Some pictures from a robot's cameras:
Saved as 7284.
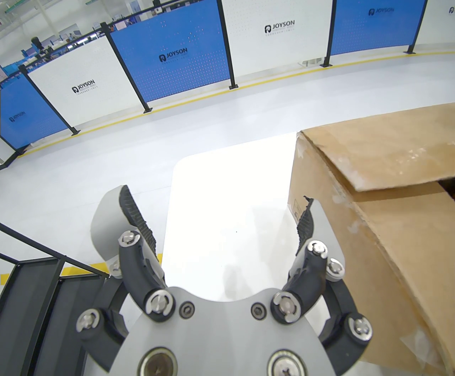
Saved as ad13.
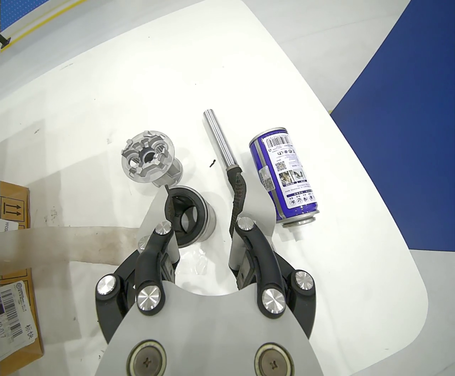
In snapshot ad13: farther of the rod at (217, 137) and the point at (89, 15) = The point at (89, 15).
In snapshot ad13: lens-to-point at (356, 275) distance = 0.17 m.
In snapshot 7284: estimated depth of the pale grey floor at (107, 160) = 2.02 m.
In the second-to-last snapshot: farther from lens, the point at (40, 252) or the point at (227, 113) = The point at (227, 113).
